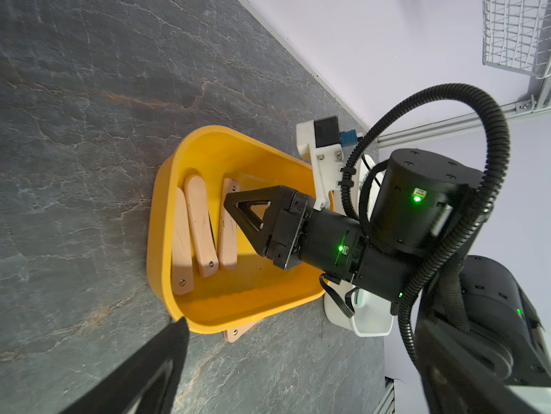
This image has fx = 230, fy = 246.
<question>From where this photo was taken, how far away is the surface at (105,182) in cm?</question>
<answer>approximately 20.4 cm</answer>
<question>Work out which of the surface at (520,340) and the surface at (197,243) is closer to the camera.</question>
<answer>the surface at (520,340)</answer>
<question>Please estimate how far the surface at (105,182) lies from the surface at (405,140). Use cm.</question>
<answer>approximately 80.8 cm</answer>
